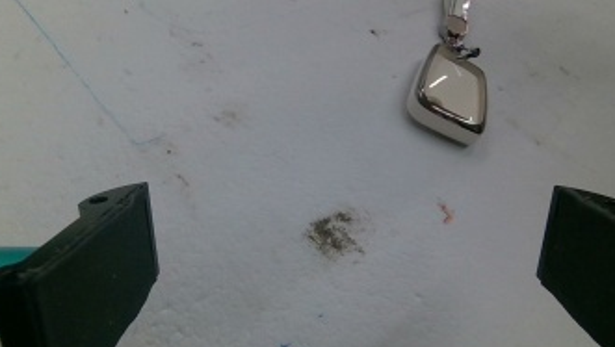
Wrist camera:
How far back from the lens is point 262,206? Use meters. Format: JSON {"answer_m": 0.162}
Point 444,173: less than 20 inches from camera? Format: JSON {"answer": true}
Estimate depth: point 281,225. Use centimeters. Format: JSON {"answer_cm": 15.8}
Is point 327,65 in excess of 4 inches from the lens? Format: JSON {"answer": true}
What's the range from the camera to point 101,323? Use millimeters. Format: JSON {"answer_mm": 68}
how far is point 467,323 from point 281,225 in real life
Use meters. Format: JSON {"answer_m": 0.079}
